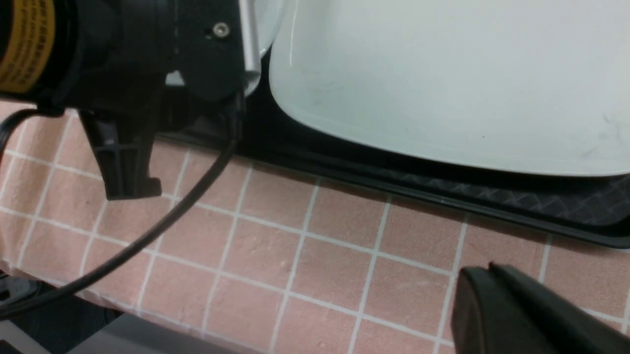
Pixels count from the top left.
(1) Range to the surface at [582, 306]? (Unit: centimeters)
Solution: Roughly 26.5 centimeters
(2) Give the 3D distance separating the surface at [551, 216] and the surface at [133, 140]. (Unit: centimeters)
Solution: Roughly 24.4 centimeters
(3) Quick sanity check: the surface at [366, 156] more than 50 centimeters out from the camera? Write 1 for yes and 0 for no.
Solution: 0
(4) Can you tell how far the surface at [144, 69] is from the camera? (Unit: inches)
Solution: Roughly 8.7 inches
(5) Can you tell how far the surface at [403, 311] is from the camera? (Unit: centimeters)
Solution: Roughly 28.1 centimeters
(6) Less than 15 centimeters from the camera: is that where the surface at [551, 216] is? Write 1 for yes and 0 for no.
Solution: 0
